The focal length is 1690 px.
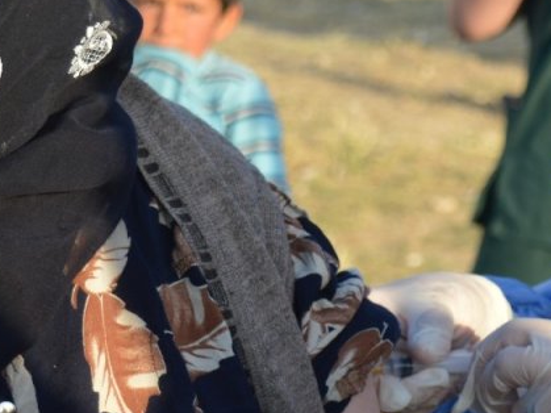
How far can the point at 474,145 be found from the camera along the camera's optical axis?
9368mm

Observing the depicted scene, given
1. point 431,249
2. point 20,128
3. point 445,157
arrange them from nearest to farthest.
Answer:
point 20,128 → point 431,249 → point 445,157

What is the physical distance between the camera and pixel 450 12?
4.69 m

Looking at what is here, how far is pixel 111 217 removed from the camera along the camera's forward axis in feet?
5.69

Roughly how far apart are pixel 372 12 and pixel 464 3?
945cm

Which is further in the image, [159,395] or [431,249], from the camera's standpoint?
[431,249]

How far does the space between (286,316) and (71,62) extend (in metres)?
0.36

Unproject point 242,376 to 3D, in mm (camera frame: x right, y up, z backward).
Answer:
(-34, -180, -1806)

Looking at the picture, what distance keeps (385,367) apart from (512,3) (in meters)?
2.51

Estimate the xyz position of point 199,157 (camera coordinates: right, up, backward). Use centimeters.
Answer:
(-8, 5, -188)

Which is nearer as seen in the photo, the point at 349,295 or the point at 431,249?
the point at 349,295

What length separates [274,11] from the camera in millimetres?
14193

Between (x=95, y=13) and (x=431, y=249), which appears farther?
(x=431, y=249)

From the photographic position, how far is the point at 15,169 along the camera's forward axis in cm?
165

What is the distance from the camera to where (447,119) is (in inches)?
398

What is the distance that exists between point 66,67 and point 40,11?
0.07 m

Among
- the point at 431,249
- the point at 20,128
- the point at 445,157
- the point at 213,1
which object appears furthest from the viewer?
the point at 445,157

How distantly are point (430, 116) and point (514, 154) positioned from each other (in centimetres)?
575

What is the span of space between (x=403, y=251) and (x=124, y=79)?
5.58 metres

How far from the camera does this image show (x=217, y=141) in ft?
6.38

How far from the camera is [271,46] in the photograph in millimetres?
12466

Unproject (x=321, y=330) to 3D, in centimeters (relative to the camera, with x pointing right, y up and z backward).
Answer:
(5, -14, -190)

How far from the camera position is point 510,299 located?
103 inches
